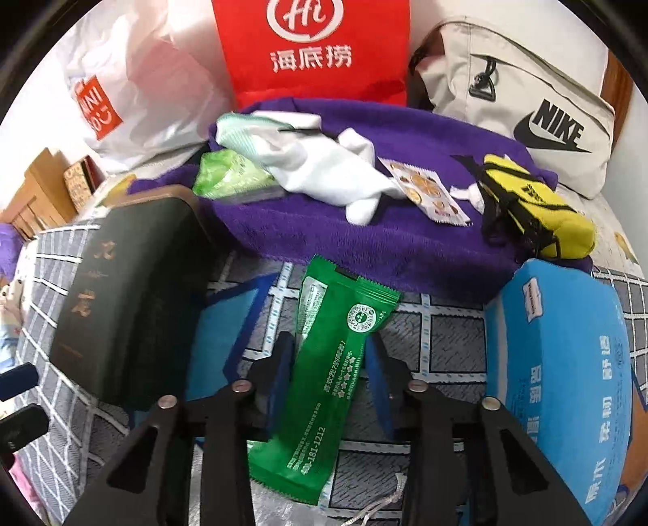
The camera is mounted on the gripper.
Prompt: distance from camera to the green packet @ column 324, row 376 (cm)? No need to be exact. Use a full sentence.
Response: Relative to the camera, the green packet @ column 324, row 376 sits at a depth of 11 centimeters.

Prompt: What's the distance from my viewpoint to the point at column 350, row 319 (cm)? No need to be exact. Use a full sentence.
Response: The camera sees the point at column 350, row 319 at a depth of 13 centimeters.

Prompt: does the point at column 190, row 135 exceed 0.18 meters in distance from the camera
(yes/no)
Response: yes

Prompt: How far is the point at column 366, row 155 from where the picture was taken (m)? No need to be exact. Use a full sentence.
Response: From the viewpoint of this photo, the point at column 366, row 155 is 0.16 meters away.

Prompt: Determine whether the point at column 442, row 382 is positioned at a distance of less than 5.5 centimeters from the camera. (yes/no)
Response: no

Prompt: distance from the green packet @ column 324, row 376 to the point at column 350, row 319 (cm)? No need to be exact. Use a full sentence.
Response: The distance separating the green packet @ column 324, row 376 and the point at column 350, row 319 is roughly 3 centimeters.

